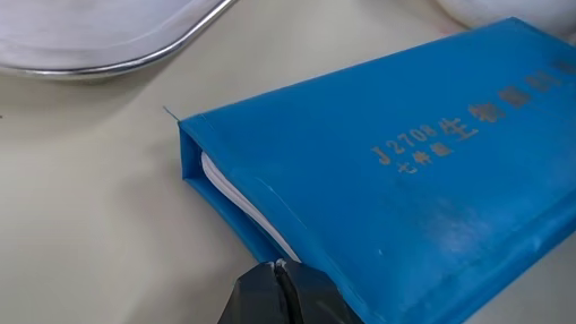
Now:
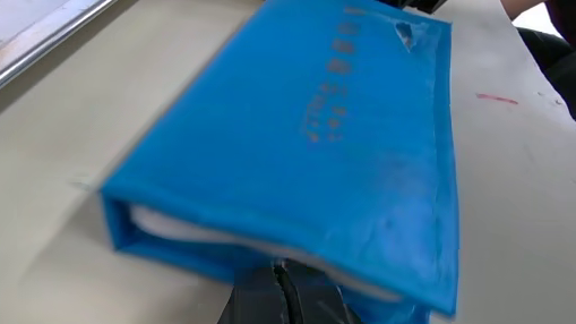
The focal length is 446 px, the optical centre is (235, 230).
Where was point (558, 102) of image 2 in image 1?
out of view
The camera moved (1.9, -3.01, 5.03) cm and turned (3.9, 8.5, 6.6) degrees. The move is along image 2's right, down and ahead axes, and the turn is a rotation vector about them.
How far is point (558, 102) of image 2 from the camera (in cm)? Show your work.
In image 1: out of view, so can't triangulate
Depth: about 21.7 cm
